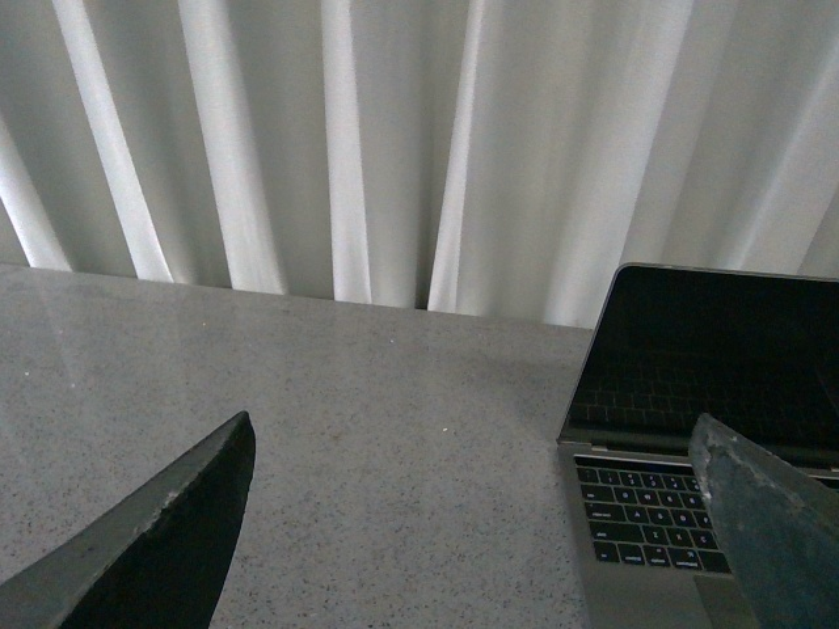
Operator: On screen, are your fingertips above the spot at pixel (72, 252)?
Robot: No.
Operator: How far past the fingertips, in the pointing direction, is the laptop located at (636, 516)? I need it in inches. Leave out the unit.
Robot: 8.3
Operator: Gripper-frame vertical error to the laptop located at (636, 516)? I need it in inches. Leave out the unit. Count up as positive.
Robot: -11.1
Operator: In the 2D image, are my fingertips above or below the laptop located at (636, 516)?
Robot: Above.
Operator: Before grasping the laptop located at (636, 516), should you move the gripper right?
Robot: Yes.
